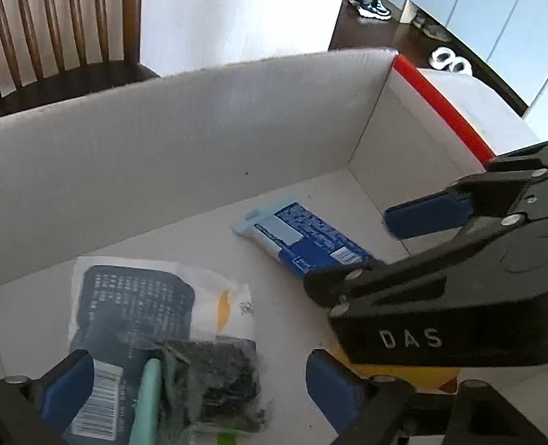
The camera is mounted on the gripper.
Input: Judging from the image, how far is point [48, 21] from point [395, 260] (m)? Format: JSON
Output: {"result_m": 0.837}
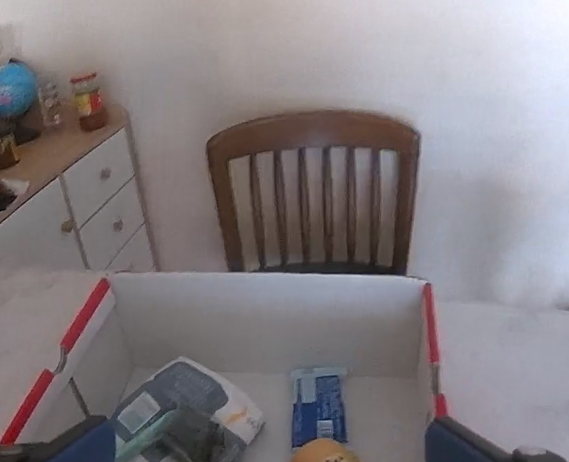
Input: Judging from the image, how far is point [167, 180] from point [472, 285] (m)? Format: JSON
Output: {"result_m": 0.823}
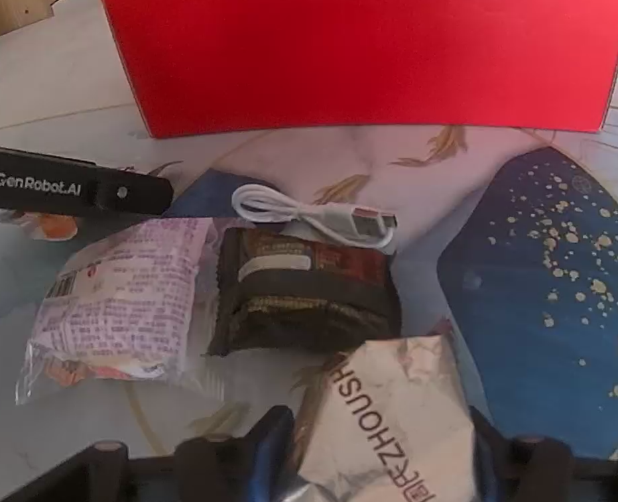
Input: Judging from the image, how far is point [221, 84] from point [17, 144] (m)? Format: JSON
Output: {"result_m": 0.216}
